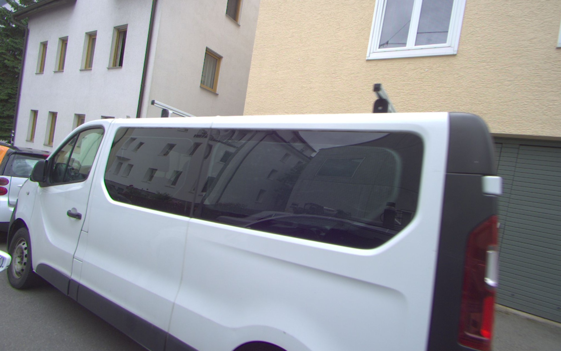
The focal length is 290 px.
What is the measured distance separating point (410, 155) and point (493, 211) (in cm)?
37

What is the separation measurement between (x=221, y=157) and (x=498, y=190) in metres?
1.47

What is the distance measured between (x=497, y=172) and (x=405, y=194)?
34 cm

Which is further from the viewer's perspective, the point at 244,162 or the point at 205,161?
the point at 205,161

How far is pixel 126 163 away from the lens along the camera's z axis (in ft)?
8.30

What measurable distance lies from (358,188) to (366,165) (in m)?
0.12

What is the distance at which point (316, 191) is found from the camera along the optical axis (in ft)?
4.68

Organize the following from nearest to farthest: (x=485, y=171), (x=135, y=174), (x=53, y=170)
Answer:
(x=485, y=171) → (x=135, y=174) → (x=53, y=170)

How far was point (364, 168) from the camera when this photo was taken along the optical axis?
1.37 m

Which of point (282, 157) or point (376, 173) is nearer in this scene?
point (376, 173)

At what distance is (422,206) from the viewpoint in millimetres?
1200

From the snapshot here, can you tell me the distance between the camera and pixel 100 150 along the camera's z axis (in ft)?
8.37

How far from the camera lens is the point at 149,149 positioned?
7.70ft

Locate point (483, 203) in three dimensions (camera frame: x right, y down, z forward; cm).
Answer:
(77, 7, 110)

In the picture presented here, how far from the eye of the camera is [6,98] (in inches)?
683

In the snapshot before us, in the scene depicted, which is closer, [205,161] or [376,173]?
[376,173]

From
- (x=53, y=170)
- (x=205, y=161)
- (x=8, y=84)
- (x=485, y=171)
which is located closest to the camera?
(x=485, y=171)

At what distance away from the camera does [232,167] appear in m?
1.76

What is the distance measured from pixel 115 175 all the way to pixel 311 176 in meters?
1.89

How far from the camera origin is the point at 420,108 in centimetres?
109

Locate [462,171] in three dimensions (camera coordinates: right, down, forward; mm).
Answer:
(694, -42, 1105)

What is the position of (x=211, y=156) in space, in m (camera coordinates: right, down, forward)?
(-0.47, -0.17, 1.90)

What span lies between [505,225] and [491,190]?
0.13 meters
